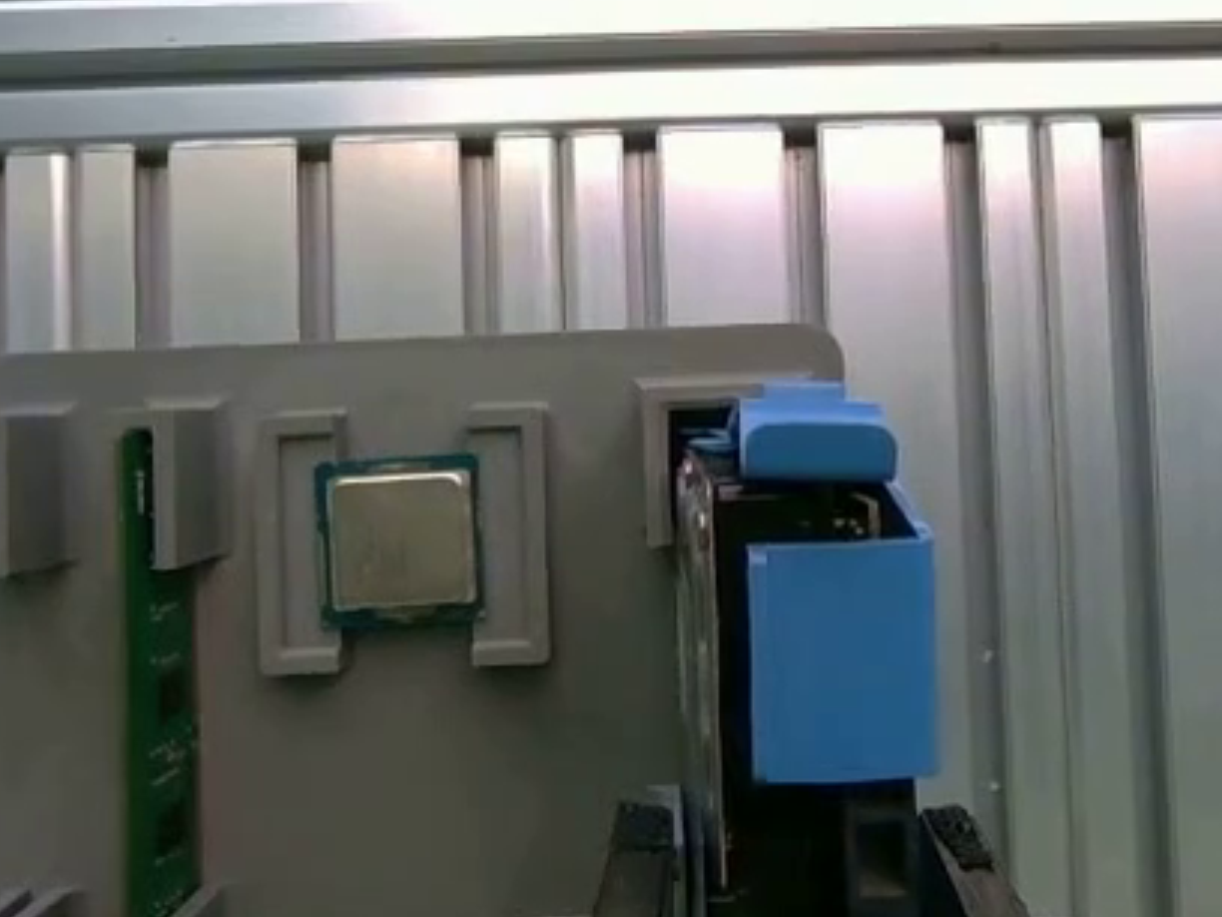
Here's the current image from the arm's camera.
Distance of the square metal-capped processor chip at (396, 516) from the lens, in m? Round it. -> 0.26 m
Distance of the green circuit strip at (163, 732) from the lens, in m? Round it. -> 0.26 m
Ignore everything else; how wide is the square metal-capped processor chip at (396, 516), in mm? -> 34 mm
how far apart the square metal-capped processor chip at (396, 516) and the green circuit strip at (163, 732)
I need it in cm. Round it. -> 7 cm
